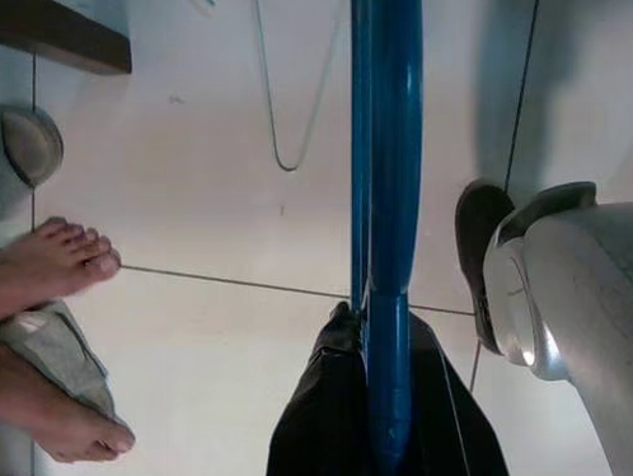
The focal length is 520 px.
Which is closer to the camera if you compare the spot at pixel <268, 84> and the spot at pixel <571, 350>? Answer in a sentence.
Between the spot at pixel <268, 84> and the spot at pixel <571, 350>, the one that comes first in depth is the spot at pixel <571, 350>.
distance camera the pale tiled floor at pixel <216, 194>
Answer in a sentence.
The distance from the camera to the pale tiled floor at pixel <216, 194> is 60.1 cm.
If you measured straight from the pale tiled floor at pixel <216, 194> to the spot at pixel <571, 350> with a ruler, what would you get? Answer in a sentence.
Going straight from the pale tiled floor at pixel <216, 194> to the spot at pixel <571, 350> covers 47.2 cm.
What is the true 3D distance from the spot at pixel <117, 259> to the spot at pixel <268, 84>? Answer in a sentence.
The spot at pixel <117, 259> and the spot at pixel <268, 84> sit about 27.8 cm from each other.
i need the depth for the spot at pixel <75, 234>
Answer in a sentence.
In camera coordinates, the spot at pixel <75, 234> has a depth of 63.3 cm.
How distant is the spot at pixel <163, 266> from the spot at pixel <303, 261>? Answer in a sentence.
The distance of the spot at pixel <303, 261> from the spot at pixel <163, 266> is about 17.1 cm.
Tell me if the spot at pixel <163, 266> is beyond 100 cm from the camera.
No
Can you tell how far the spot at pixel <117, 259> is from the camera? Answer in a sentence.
The range from the camera to the spot at pixel <117, 259> is 63.7 cm.
